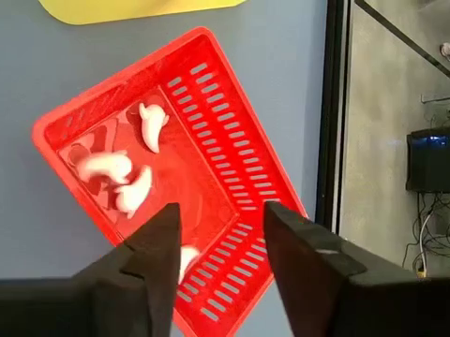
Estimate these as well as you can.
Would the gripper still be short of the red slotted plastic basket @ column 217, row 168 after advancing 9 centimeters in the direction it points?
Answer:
Yes
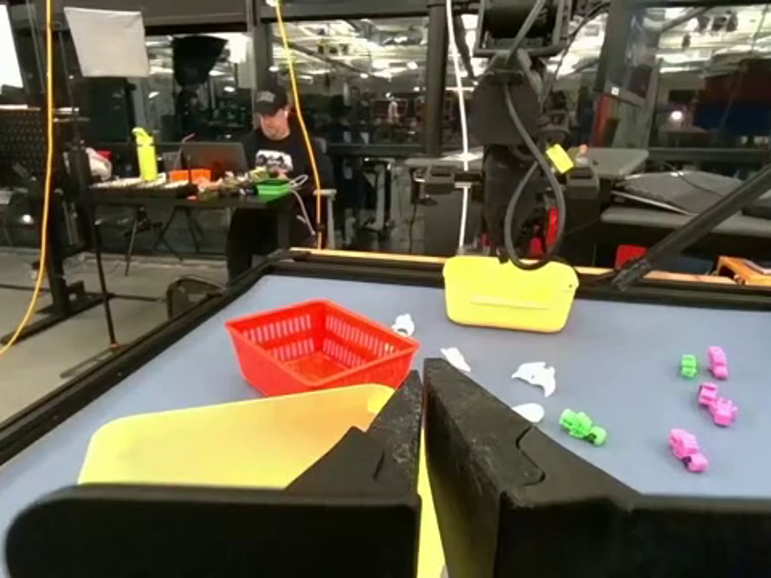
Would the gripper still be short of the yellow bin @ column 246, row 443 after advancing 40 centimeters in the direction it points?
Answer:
No
